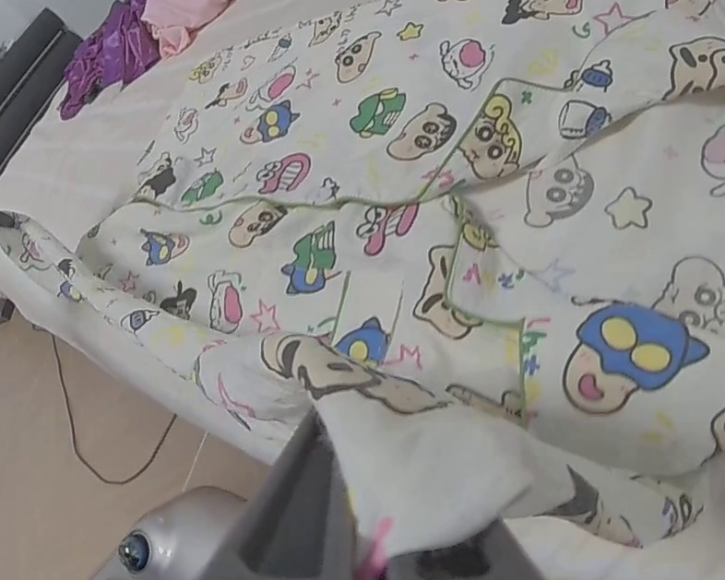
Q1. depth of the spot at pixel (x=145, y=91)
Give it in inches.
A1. ~26.1 in

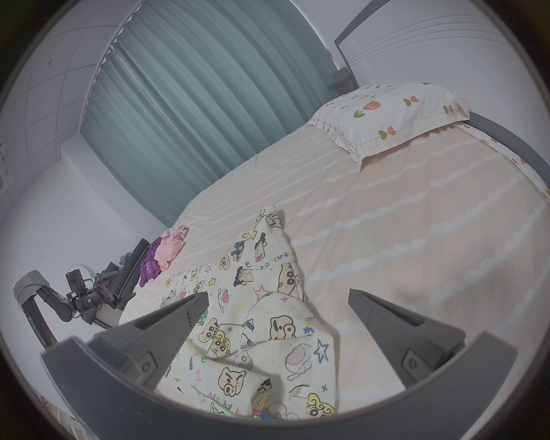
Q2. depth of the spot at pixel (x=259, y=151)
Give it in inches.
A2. ~56.7 in

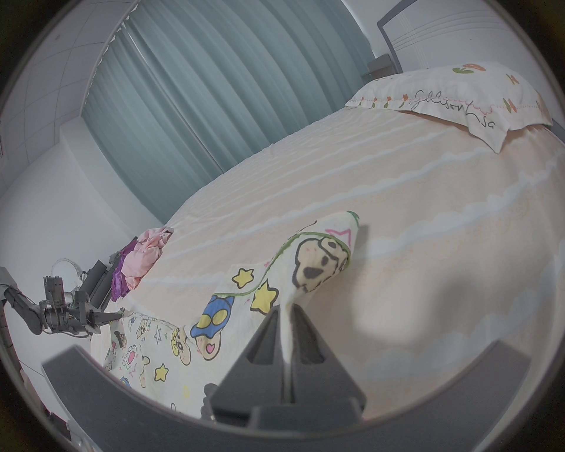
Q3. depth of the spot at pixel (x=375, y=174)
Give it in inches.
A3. ~6.1 in

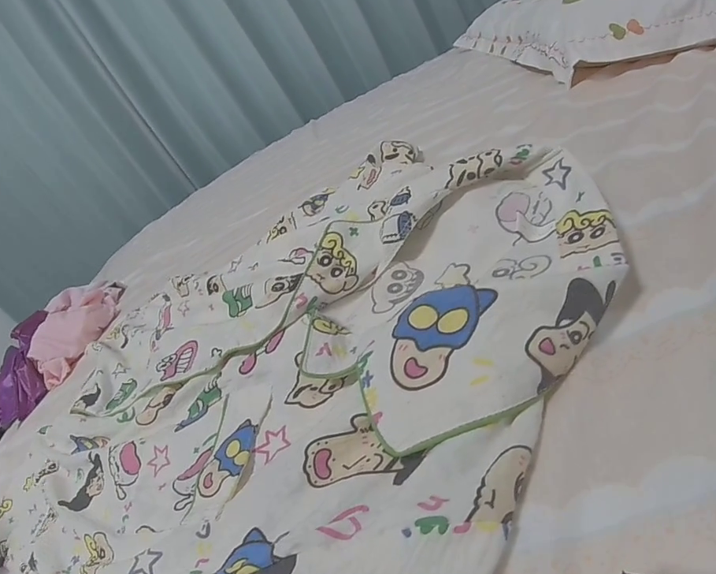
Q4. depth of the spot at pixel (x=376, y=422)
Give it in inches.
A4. ~6.7 in

